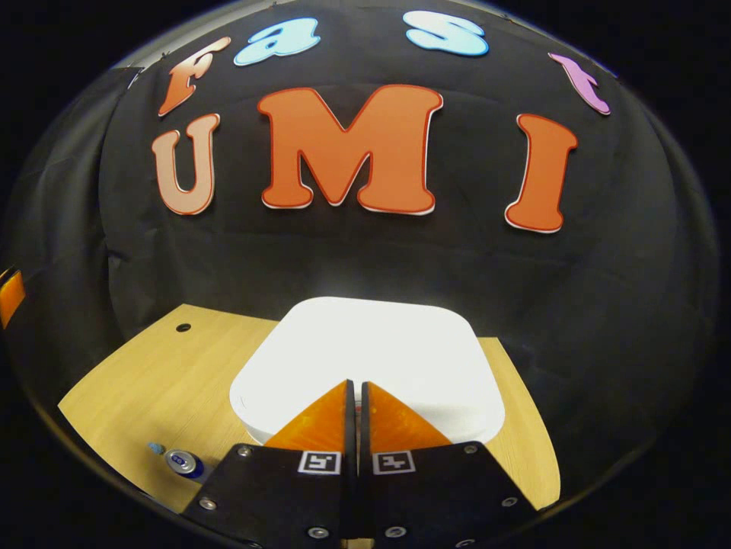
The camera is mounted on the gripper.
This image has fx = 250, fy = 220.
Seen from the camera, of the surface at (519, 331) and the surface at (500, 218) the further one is the surface at (519, 331).
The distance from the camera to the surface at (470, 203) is 17 in.
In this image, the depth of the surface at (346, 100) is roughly 13 in.
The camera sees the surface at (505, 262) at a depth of 19 in.
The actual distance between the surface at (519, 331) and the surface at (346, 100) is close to 30 in.
